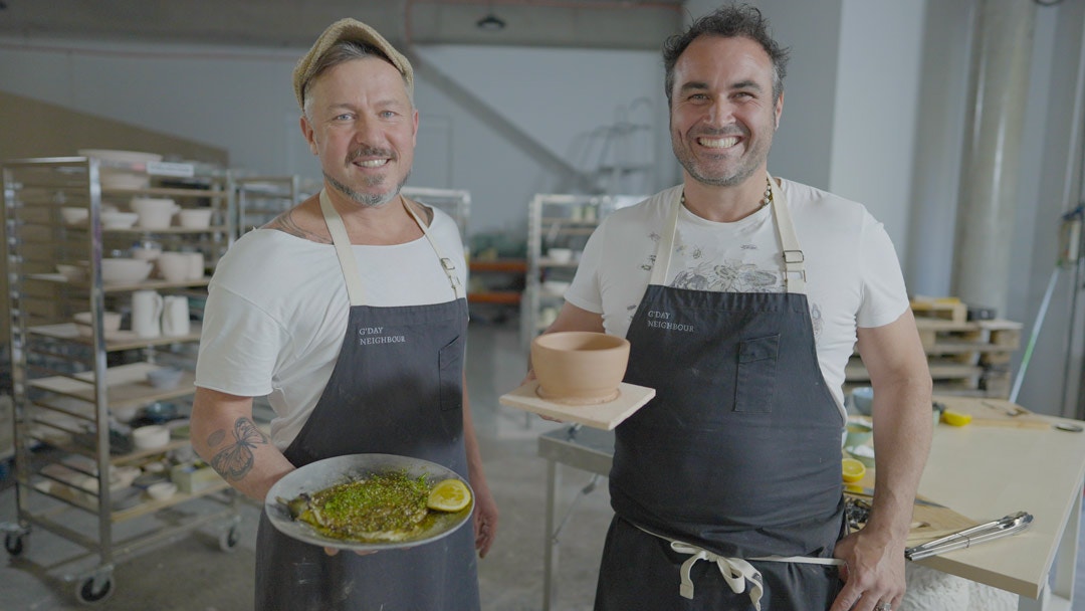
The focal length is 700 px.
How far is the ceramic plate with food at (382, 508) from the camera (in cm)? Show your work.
Endpoints: (264, 502), (473, 502)
Actual size ≈ 37.3 cm
Apparent size = 473 - 264 = 209 px
Distance = focal length * actual size / apparent size = 700 * 37.3 / 209 = 124.9 cm
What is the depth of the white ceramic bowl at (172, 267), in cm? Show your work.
Endpoints: (155, 266), (189, 266)
Actual size ≈ 16.5 cm
Apparent size = 189 - 155 = 34 px
Distance = focal length * actual size / apparent size = 700 * 16.5 / 34 = 339.7 cm
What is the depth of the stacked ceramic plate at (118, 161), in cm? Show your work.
Endpoints: (78, 153), (163, 158)
Actual size ≈ 39.8 cm
Apparent size = sqrt((163 - 78)^2 + (158 - 153)^2) = 85 px
Distance = focal length * actual size / apparent size = 700 * 39.8 / 85 = 327.8 cm
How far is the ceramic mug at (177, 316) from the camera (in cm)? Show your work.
Endpoints: (175, 295), (175, 337)
Actual size ≈ 19.9 cm
Apparent size = 337 - 295 = 42 px
Distance = focal length * actual size / apparent size = 700 * 19.9 / 42 = 331.7 cm
